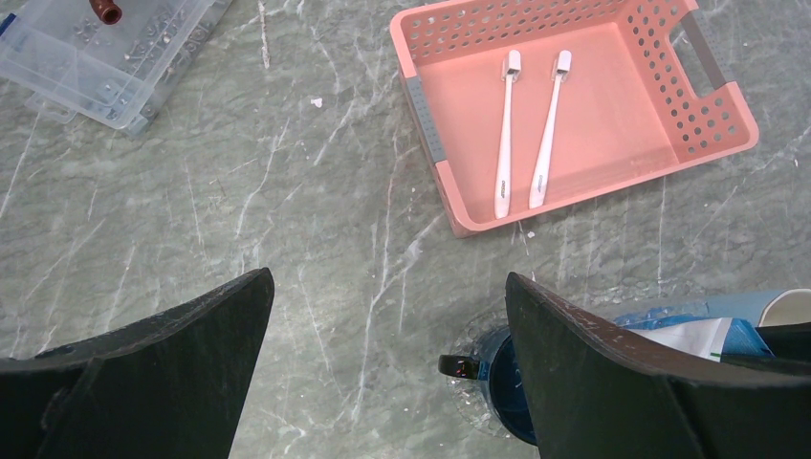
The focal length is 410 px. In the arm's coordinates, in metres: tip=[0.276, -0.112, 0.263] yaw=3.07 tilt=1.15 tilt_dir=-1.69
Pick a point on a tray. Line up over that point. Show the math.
Tray: pixel (640, 129)
Where the gripper would land: (368, 316)
Error right in the image: about 0.291 m
Error up in the image: about 0.207 m
Image right, in the arm's axes = (cos(yaw), sin(yaw)) = (cos(3.07), sin(3.07)) = (-0.997, 0.072)
Image up, in the arm's axes = (-sin(yaw), cos(yaw)) = (-0.072, -0.997)
Move = error right * image right + error up * image up = 0.291 * (-0.997, 0.072) + 0.207 * (-0.072, -0.997) = (-0.305, -0.185) m
New position = tip + move = (0.276, -0.112) + (-0.305, -0.185) = (-0.029, -0.297) m
Length of the move = sqrt((-0.305)^2 + (-0.185)^2) = 0.357 m
Already lined up (within 0.02 m)? 0.357 >= 0.02, so no
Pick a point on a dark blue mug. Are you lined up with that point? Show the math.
Dark blue mug: pixel (491, 367)
Where the gripper would land: (368, 316)
Error right in the image: about 0.089 m
Error up in the image: about -0.040 m
Image right, in the arm's axes = (cos(yaw), sin(yaw)) = (cos(3.07), sin(3.07)) = (-0.997, 0.072)
Image up, in the arm's axes = (-sin(yaw), cos(yaw)) = (-0.072, -0.997)
Move = error right * image right + error up * image up = 0.089 * (-0.997, 0.072) + (-0.040) * (-0.072, -0.997) = (-0.086, 0.046) m
New position = tip + move = (0.276, -0.112) + (-0.086, 0.046) = (0.190, -0.066) m
Length of the move = sqrt((-0.086)^2 + 0.046^2) = 0.098 m
Lined up (within 0.02 m)? 0.098 >= 0.02, so no
